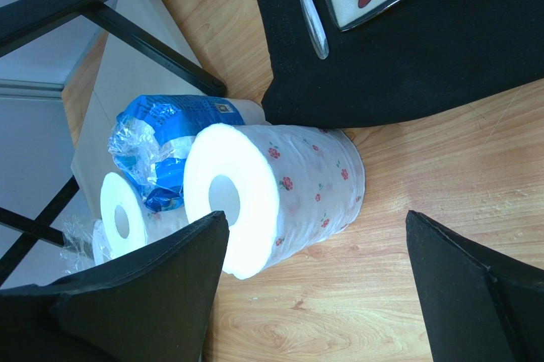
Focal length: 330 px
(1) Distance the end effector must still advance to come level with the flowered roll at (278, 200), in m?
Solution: 0.04 meters or so.
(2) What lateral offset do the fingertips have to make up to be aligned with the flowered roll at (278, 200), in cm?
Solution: That's 2 centimeters left.
